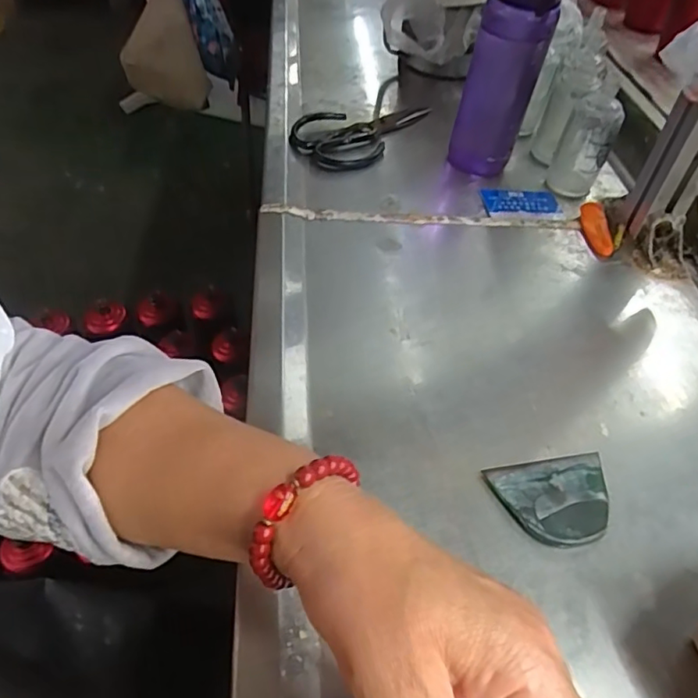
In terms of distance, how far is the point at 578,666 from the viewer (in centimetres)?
30.5

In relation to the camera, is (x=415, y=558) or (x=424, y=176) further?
(x=424, y=176)

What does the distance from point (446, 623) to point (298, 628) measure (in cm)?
16.0

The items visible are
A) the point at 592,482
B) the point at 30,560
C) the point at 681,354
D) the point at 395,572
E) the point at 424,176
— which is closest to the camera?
the point at 395,572

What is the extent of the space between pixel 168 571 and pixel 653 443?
39.9 centimetres

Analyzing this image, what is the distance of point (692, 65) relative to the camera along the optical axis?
1.286 feet

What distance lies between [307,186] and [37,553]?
0.432 metres

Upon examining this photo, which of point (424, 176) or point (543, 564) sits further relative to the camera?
point (424, 176)

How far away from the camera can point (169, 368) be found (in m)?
0.274

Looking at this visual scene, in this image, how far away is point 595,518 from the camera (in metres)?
0.356

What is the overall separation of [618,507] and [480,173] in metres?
0.412

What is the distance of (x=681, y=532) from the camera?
0.372 m

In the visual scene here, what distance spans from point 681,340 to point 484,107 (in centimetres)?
31.6

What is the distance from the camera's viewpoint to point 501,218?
0.585 metres

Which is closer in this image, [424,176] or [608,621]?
[608,621]

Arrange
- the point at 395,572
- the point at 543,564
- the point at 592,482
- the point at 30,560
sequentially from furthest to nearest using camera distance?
the point at 592,482 → the point at 543,564 → the point at 30,560 → the point at 395,572

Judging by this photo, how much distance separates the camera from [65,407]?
0.803ft

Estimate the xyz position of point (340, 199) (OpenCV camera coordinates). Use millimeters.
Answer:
(-9, -161, 604)

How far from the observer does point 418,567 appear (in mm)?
181

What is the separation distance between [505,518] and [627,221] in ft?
1.206

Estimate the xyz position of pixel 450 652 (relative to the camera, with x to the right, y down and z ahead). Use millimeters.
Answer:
(30, 89, 165)

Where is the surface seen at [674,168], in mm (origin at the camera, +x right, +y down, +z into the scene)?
(304, -169, 523)

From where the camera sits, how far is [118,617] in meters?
0.407
